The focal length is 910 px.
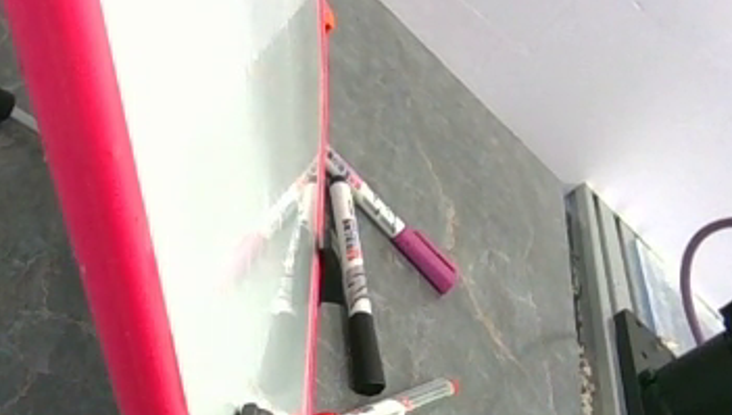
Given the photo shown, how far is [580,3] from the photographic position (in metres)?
0.808

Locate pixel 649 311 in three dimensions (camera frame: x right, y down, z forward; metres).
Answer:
(0.221, 0.085, 0.761)

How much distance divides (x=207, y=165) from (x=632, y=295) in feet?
2.254

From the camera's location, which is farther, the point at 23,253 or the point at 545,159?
the point at 545,159

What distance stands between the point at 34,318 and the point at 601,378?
433 mm

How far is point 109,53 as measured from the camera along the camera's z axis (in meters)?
0.068

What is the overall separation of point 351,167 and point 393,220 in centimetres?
4.3

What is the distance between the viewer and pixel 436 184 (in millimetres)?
602

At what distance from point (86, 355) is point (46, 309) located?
19 mm

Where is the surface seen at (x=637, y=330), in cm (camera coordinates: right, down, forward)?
(18.7, 8.9, 67.2)

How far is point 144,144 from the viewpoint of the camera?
7.8 centimetres

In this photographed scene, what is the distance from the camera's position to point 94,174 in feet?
0.232

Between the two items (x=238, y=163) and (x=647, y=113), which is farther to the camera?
(x=647, y=113)

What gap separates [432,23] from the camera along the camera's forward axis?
2.710 ft

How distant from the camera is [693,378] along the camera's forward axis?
23.10 inches

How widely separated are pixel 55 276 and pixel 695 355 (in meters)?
0.439

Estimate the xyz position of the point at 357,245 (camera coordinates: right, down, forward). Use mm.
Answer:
(-6, 19, 442)

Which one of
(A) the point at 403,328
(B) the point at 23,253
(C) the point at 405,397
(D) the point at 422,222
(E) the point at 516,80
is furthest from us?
(E) the point at 516,80

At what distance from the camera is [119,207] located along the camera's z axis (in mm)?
73

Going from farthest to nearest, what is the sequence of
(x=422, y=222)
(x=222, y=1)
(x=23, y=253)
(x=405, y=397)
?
(x=422, y=222), (x=405, y=397), (x=23, y=253), (x=222, y=1)

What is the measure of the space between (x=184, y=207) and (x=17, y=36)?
33 millimetres

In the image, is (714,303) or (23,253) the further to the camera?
(714,303)

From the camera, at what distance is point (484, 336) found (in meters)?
0.504
